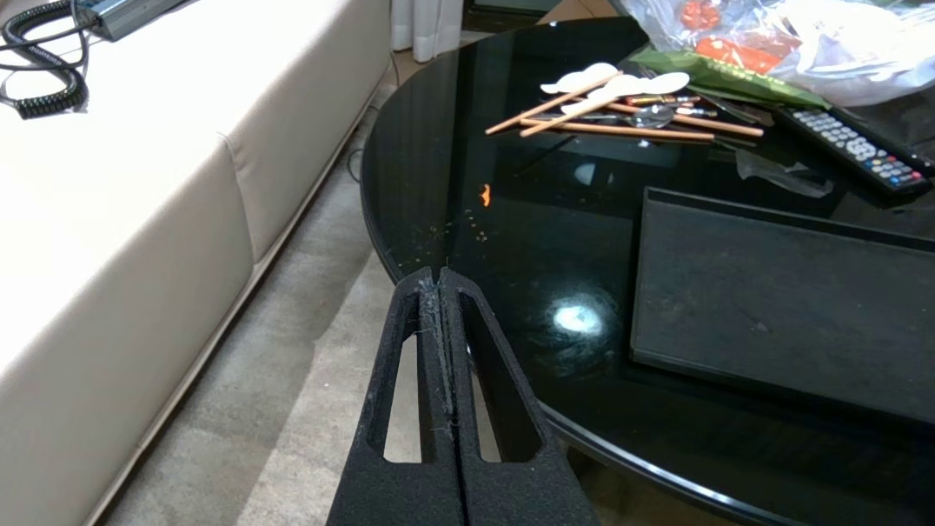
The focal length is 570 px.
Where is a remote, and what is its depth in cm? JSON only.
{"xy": [891, 169], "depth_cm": 64.4}
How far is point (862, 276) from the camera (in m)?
0.537
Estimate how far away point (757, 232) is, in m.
0.585
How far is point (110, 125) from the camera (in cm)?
84.3
